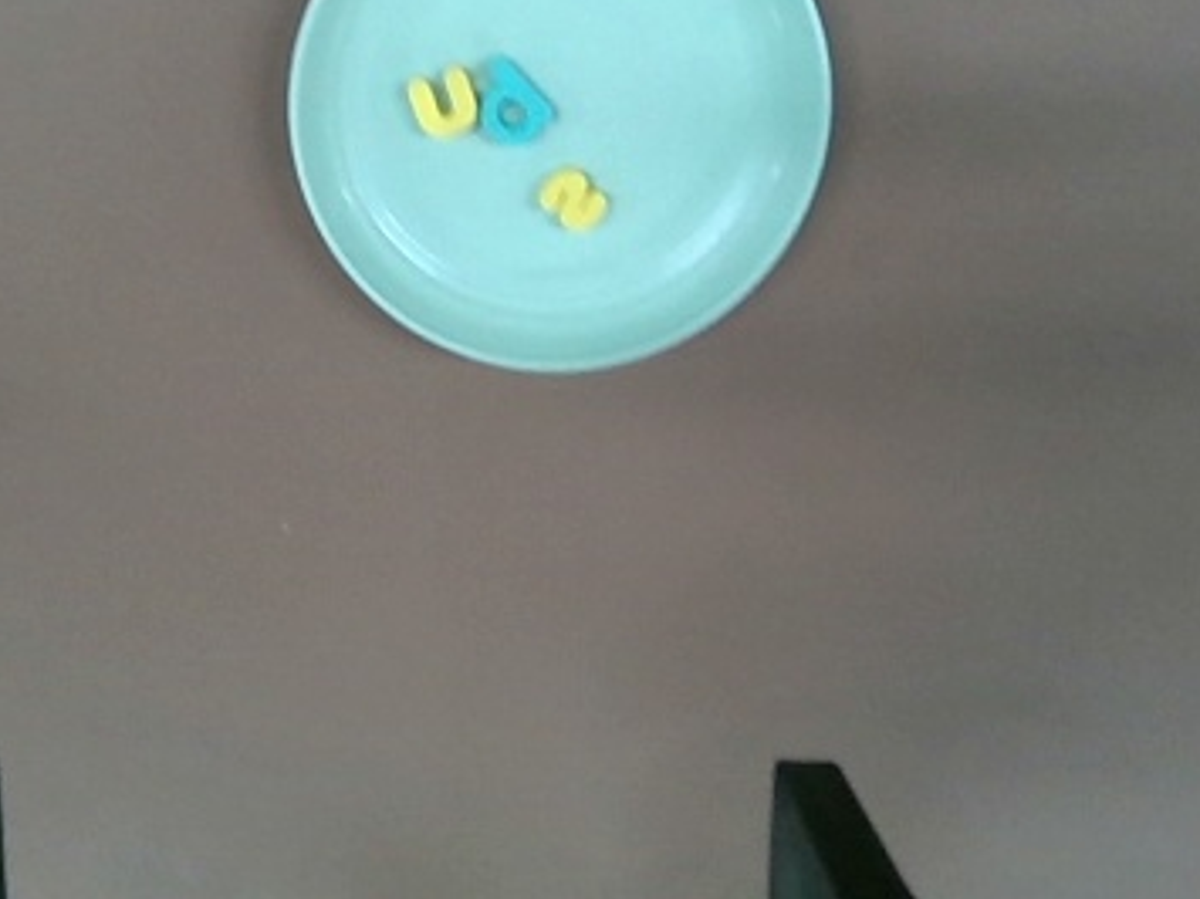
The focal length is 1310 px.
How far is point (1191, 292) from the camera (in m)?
0.528
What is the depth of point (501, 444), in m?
0.553
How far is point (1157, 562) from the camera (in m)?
0.570
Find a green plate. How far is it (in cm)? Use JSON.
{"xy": [718, 224], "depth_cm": 50.8}
